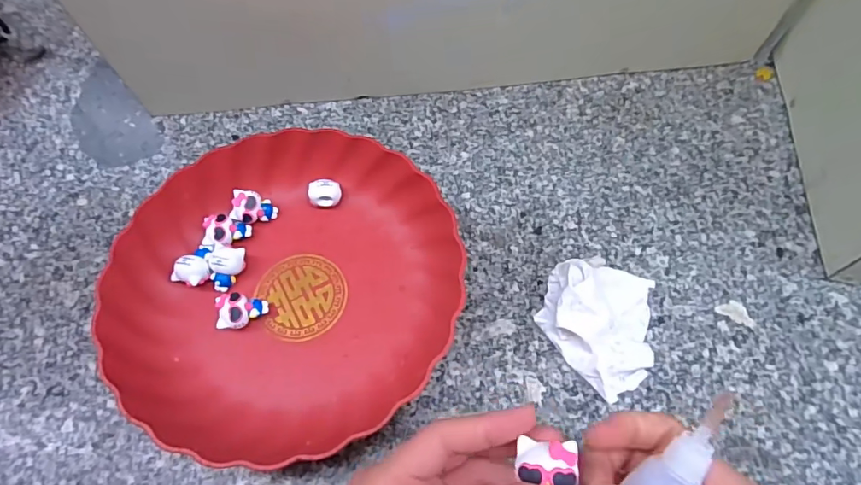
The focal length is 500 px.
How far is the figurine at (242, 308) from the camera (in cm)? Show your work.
Edge pixels: (215, 306), (269, 306)
Actual span ≈ 4.0 cm
Apparent span = 269 - 215 = 54 px
Distance = focal length · actual span / apparent span = 500 · 4.0 / 54 = 37.0 cm
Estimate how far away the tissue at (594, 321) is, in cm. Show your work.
Edge pixels: (599, 258), (600, 395)
Actual span ≈ 9.9 cm
Apparent span = √((600 - 599)² + (395 - 258)²) = 137 px
Distance = focal length · actual span / apparent span = 500 · 9.9 / 137 = 36.1 cm
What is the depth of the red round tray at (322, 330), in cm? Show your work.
Edge pixels: (96, 297), (465, 297)
Actual span ≈ 27.1 cm
Apparent span = 465 - 96 = 369 px
Distance = focal length · actual span / apparent span = 500 · 27.1 / 369 = 36.7 cm
